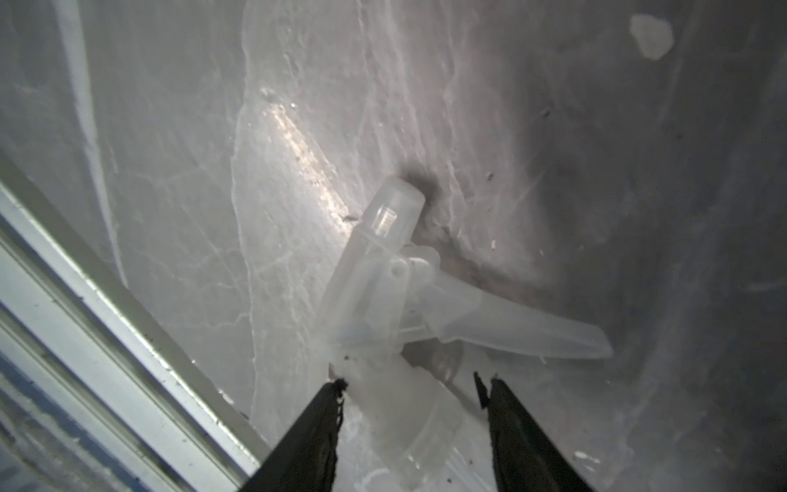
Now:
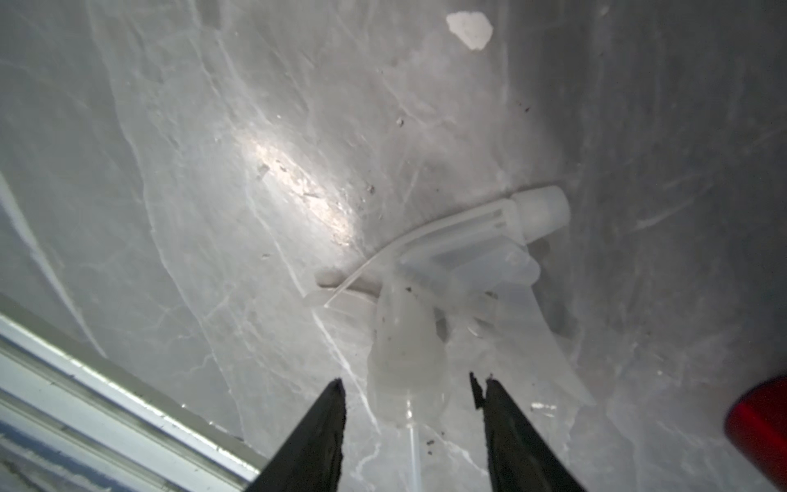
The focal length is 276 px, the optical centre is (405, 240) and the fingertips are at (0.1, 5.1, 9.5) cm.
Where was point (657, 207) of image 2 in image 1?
[774, 273]
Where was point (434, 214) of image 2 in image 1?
[546, 220]
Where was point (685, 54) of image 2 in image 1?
out of view
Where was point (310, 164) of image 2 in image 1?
[434, 131]
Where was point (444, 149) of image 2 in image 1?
[581, 154]
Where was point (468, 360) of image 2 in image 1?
[525, 386]
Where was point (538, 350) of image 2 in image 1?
[602, 395]
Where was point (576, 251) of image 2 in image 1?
[678, 298]
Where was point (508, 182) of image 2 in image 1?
[634, 207]
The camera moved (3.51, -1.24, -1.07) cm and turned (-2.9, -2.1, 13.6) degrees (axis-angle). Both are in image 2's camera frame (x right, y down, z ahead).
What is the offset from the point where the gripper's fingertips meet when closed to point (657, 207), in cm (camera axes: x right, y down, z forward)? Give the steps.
Same point in image 1: (774, 273)
Lens distortion: small
Corrected for the turn = (774, 273) rotated by (2.9, 2.1, -13.6) degrees = (801, 167)
Shift in x = 801 - 657 = 144 px
Pixels from centre = 801 - 405 = 396 px
Depth = (focal length * move right - pixels from centre * move ahead) / shift = (276 * 3.51 - 396 * (-1.07)) / 144 = (968.76 - (-423.72)) / 144 = 1392.48 / 144 = 9.7 cm
Right of the camera = (x - centre x) * depth / focal length = (657 - 405) * 9.7 / 276 = 8.9 cm
Down from the camera = (y - centre y) * depth / focal length = (207 - 240) * 9.7 / 276 = -1.2 cm
From the fingertips = (right, down, depth) - fingertips = (8.9, -1.2, 9.7) - (0.1, 5.1, 9.5) = (8.8, -6.3, 0.2) cm
Would the fingertips close on that exact spot? no
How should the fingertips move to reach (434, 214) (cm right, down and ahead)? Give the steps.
Same point in image 1: (546, 220)
Lens distortion: small
Corrected for the turn = (546, 220) rotated by (2.9, 2.1, -13.6) degrees = (549, 171)
Shift in x = 549 - 434 = 115 px
Pixels from centre = 549 - 405 = 144 px
Depth = (focal length * move right - pixels from centre * move ahead) / shift = (276 * 3.51 - 144 * (-1.07)) / 115 = (968.76 - (-154.08)) / 115 = 1122.84 / 115 = 9.8 cm
Right of the camera = (x - centre x) * depth / focal length = (434 - 405) * 9.8 / 276 = 1.0 cm
Down from the camera = (y - centre y) * depth / focal length = (214 - 240) * 9.8 / 276 = -0.9 cm
From the fingertips = (right, down, depth) - fingertips = (1.0, -0.9, 9.8) - (0.1, 5.1, 9.5) = (0.9, -6.0, 0.3) cm
Would the fingertips close on that exact spot? no
